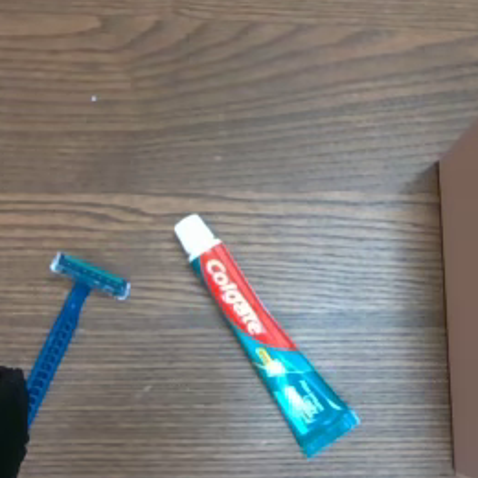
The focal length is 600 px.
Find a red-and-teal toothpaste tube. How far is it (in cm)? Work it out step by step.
Pixel: (320, 418)
Endpoints: (186, 217), (334, 440)
Apparent span = sqrt((334 - 186)^2 + (440 - 217)^2) = 268 px
Actual span ≈ 14.5 cm
Depth = focal length * actual span / apparent span = 600 * 14.5 / 268 = 32.5 cm
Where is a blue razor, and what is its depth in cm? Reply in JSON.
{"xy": [89, 278], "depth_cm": 31.9}
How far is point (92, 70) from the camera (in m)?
0.374
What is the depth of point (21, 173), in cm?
34.8
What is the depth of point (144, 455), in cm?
31.1
